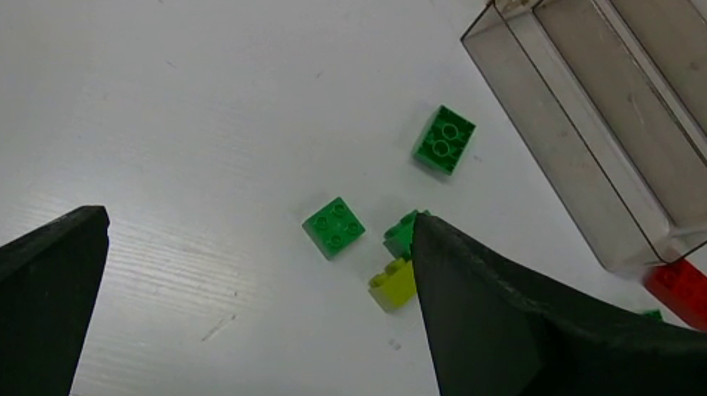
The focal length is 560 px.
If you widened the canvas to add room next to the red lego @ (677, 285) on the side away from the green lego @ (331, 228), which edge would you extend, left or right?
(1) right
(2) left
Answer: (1)
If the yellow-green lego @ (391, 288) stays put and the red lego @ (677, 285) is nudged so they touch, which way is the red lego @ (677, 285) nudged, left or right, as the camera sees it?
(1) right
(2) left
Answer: (2)
